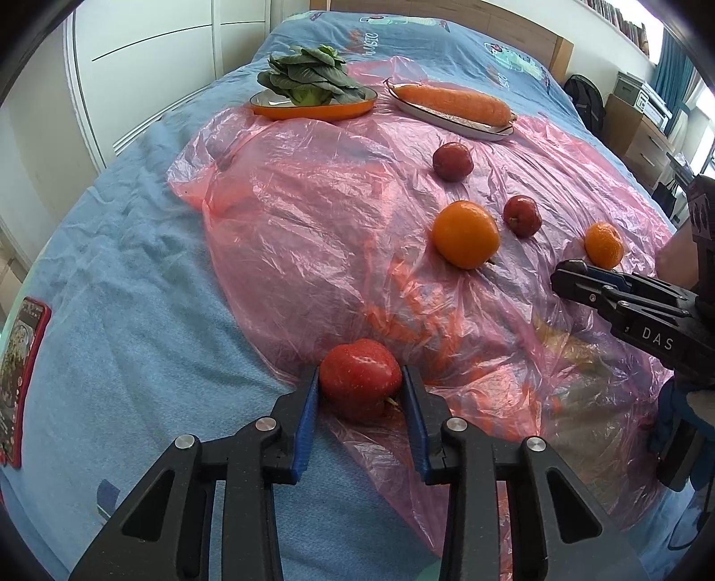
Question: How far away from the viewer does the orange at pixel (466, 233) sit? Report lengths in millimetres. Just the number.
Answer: 140

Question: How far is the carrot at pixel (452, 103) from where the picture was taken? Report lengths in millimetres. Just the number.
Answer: 277

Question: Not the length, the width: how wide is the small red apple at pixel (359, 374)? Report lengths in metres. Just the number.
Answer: 0.031

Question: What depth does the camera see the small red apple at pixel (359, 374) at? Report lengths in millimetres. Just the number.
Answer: 101

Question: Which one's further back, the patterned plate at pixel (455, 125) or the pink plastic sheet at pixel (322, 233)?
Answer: patterned plate

